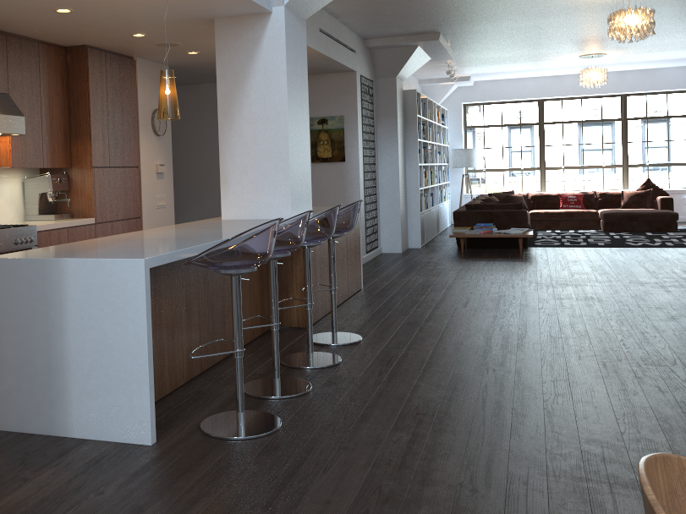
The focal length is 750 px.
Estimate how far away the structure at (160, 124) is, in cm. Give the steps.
Edge pixels: (157, 108), (157, 136)
Real size ≈ 31.0 cm
Size in the image = 136 - 108 = 28 px
Distance = focal length · real size / size in the image = 750 · 31.0 / 28 = 830.4 cm
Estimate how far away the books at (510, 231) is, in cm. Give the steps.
Edge pixels: (493, 231), (525, 231)
Real size ≈ 44.4 cm
Size in the image = 525 - 493 = 32 px
Distance = focal length · real size / size in the image = 750 · 44.4 / 32 = 1040.6 cm
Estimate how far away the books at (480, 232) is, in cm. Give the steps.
Edge pixels: (464, 231), (492, 231)
Real size ≈ 39.6 cm
Size in the image = 492 - 464 = 28 px
Distance = focal length · real size / size in the image = 750 · 39.6 / 28 = 1060.7 cm
